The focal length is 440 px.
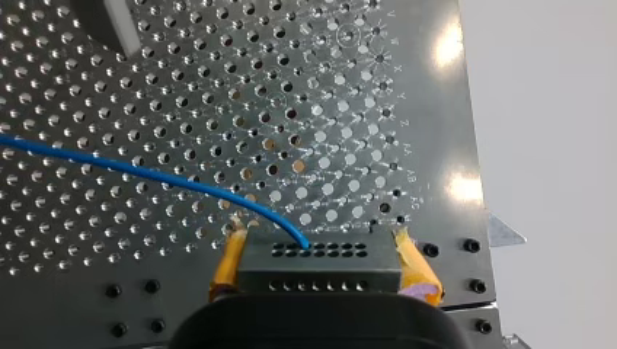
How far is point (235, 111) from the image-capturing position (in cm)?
32.9

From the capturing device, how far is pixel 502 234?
339mm

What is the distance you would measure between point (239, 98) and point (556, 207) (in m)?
0.26

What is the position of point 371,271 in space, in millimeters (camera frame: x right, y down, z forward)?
(15, 20, 104)

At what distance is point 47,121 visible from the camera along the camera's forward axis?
33.6 cm

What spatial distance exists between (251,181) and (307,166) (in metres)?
0.04

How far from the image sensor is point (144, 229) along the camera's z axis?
33.5 cm

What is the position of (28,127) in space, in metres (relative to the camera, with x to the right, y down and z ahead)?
(-0.216, -0.046, 0.337)

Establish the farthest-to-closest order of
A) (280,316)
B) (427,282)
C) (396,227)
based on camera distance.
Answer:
1. (396,227)
2. (427,282)
3. (280,316)

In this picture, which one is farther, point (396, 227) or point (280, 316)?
point (396, 227)

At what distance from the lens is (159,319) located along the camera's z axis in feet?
1.10

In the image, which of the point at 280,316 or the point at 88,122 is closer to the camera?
the point at 280,316

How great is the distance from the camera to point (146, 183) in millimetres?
334

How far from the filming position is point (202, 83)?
33.0 centimetres

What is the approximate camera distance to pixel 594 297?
13.31 inches

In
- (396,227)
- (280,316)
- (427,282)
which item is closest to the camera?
(280,316)

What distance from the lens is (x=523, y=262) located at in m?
0.34

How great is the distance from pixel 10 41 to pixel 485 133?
36.9 centimetres

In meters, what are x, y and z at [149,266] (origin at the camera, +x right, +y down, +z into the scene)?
(-0.123, 0.061, 0.336)

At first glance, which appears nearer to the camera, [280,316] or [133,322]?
[280,316]

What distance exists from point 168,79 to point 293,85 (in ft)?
0.31

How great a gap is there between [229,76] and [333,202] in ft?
0.40

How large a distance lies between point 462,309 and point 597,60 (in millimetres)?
211
